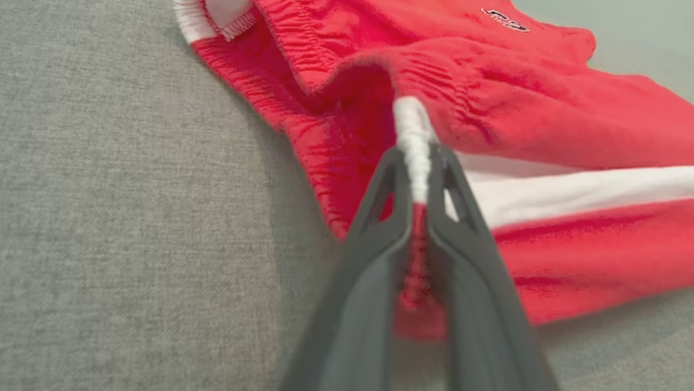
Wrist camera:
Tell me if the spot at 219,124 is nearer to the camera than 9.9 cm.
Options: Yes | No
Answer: No
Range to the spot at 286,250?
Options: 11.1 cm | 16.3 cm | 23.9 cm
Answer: 16.3 cm
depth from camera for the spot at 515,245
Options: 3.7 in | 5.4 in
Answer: 5.4 in
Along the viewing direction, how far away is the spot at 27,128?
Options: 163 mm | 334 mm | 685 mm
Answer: 163 mm
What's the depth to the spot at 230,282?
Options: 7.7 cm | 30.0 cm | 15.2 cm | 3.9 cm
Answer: 15.2 cm
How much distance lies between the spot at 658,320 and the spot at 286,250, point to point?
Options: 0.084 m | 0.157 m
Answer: 0.157 m
